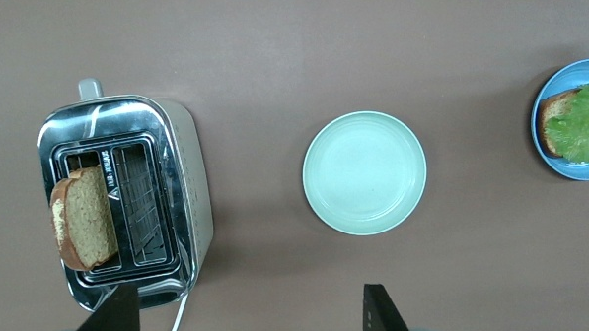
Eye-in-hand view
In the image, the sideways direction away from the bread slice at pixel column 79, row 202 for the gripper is right.
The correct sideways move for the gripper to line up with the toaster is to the left.
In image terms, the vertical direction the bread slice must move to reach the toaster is up.
